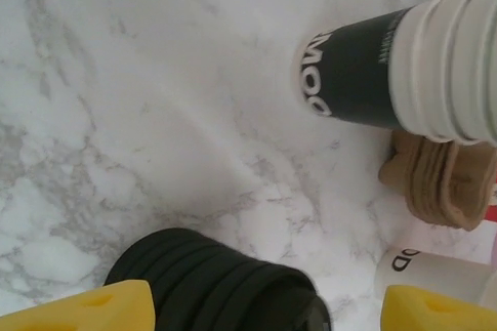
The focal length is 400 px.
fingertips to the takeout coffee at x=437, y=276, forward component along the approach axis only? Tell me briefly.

Approximately 21.5 centimetres.

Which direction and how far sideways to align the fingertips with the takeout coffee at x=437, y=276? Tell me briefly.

Approximately 15.7 centimetres right.

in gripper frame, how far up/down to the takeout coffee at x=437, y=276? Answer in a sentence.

It's 19.3 centimetres down.

